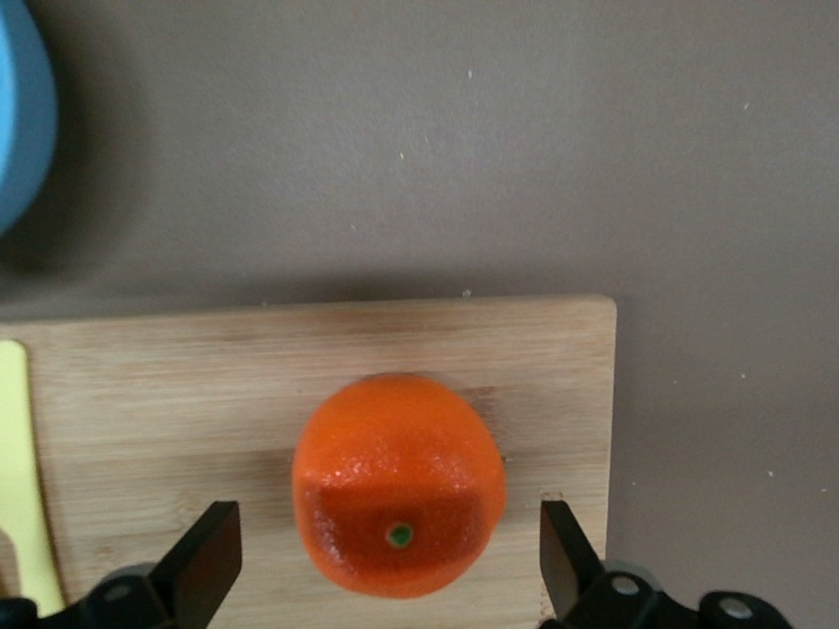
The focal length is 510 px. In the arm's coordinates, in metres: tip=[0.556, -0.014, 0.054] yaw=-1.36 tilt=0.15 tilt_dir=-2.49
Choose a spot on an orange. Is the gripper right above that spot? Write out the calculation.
Orange: pixel (396, 486)
Where the gripper would land: (391, 511)
Offset right in the picture ≈ 0.002 m
Offset up in the picture ≈ 0.015 m
Picture right, in the arm's axes = (cos(yaw), sin(yaw)) = (cos(-1.36), sin(-1.36)) = (0.209, -0.978)
Picture up, in the arm's axes = (-sin(yaw), cos(yaw)) = (0.978, 0.209)
Move = offset right × picture right + offset up × picture up = 0.002 × (0.209, -0.978) + 0.015 × (0.978, 0.209) = (0.015, 0.001) m
New position = tip + move = (0.556, -0.014) + (0.015, 0.001) = (0.571, -0.013) m
Distance to move = √(0.015² + 0.001²) = 0.015 m
Lined up (within 0.02 m)? 0.015 < 0.02, so yes
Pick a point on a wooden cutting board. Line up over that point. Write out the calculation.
Wooden cutting board: pixel (159, 395)
Where the gripper would land: (391, 511)
Offset right in the picture ≈ -0.089 m
Offset up in the picture ≈ 0.027 m
Picture right, in the arm's axes = (cos(yaw), sin(yaw)) = (cos(-1.36), sin(-1.36)) = (0.209, -0.978)
Picture up, in the arm's axes = (-sin(yaw), cos(yaw)) = (0.978, 0.209)
Move = offset right × picture right + offset up × picture up = -0.089 × (0.209, -0.978) + 0.027 × (0.978, 0.209) = (0.008, 0.093) m
New position = tip + move = (0.556, -0.014) + (0.008, 0.093) = (0.564, 0.079) m
Distance to move = √(0.008² + 0.093²) = 0.093 m
Already lined up (within 0.02 m)? 0.093 ≥ 0.02, so no
